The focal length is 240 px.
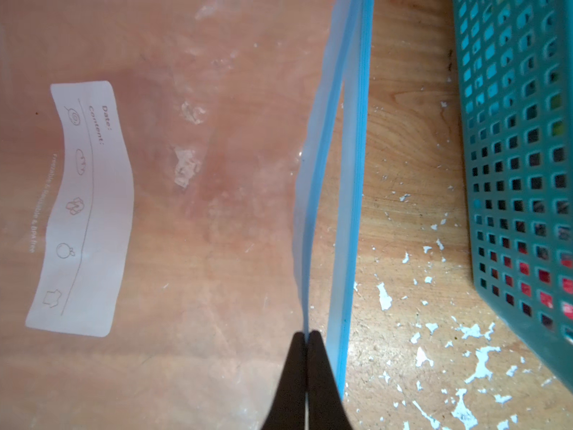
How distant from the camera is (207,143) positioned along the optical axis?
0.611ft

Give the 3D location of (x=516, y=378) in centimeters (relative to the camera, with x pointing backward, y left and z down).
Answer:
(-18.7, -18.9, 12.5)

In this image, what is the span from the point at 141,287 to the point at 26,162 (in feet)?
0.389

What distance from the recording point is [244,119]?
0.185 meters

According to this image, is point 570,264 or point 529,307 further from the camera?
point 529,307

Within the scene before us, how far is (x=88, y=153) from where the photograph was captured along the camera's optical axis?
188 millimetres

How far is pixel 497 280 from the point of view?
0.147 metres

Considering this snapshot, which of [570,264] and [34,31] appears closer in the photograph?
[570,264]

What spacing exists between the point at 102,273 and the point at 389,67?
0.263 meters

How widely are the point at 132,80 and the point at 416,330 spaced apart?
28.2 centimetres

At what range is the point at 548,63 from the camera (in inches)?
3.72

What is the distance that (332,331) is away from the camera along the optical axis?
18.8 cm

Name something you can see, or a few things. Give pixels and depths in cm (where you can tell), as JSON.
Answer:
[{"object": "white label", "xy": [81, 208], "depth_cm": 19.0}, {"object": "clear zip-top bag", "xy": [197, 231]}]

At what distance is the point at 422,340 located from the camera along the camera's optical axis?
18.8 centimetres

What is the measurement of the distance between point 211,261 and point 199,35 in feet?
0.522

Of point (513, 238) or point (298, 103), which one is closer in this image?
point (513, 238)

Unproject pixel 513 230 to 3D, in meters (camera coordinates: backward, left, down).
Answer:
(-0.127, -0.128, 0.009)

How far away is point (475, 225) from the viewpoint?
16.7cm
